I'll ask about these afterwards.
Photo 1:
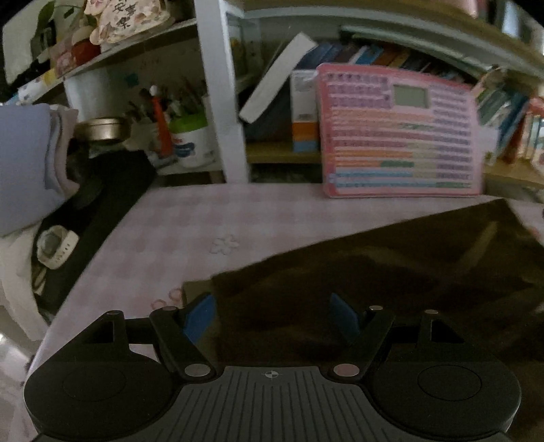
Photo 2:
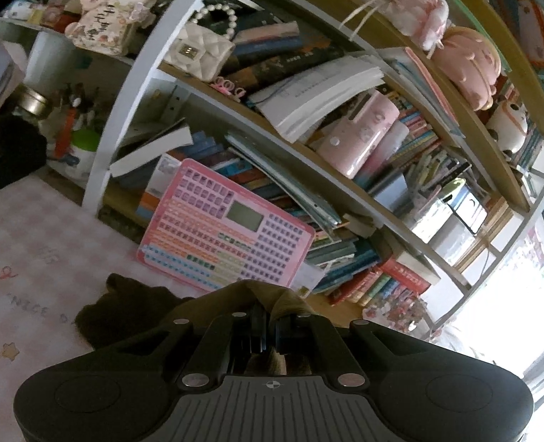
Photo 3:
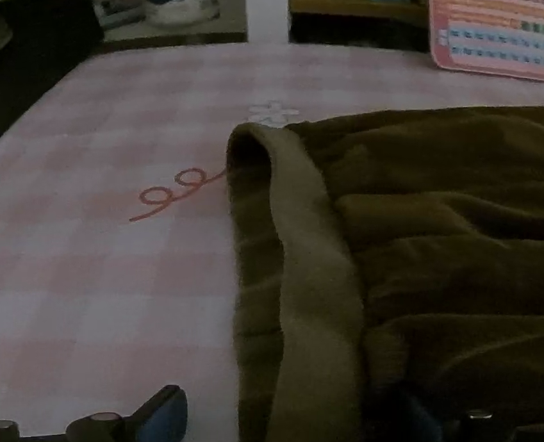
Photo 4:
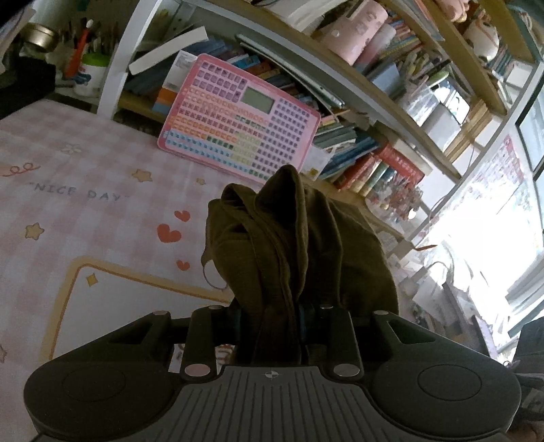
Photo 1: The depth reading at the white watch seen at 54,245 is 29cm.
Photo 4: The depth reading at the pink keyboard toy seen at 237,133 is 49cm.
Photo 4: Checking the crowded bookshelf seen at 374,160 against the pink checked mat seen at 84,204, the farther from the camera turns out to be the crowded bookshelf.
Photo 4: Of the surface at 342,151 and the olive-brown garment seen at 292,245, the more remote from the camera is the surface at 342,151.
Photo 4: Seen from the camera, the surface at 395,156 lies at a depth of 67cm.
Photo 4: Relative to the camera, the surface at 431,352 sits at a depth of 6cm.
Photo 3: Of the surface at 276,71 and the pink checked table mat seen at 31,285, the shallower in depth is the pink checked table mat seen at 31,285.
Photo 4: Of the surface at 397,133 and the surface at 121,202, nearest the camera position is the surface at 121,202.
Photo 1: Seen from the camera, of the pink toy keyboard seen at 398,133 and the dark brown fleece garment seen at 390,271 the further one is the pink toy keyboard.
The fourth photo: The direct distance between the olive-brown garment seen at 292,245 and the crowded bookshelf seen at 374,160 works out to 63cm.
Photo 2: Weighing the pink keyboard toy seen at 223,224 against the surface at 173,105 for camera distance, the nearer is the pink keyboard toy seen at 223,224.
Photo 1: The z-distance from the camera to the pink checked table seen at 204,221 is 36cm.
